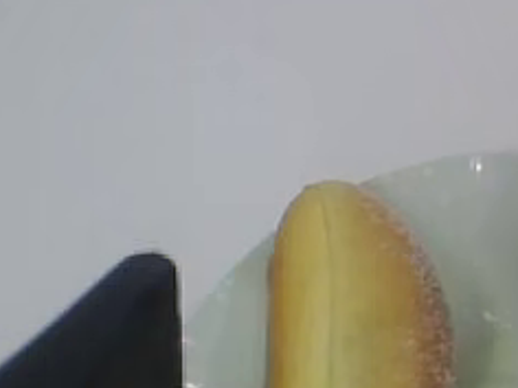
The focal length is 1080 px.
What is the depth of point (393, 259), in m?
0.36
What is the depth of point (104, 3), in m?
0.64
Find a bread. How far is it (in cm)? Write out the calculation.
Location: (350, 360)
Edge pixels: (269, 362), (451, 370)
Size in the image = sqrt((451 - 269)**2 + (370 - 362)**2) = 182 px
Physical size ~ 6.0 cm
Distance = focal length * physical size / size in the image = 1080 * 6.0 / 182 = 35.6 cm
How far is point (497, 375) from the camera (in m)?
0.40
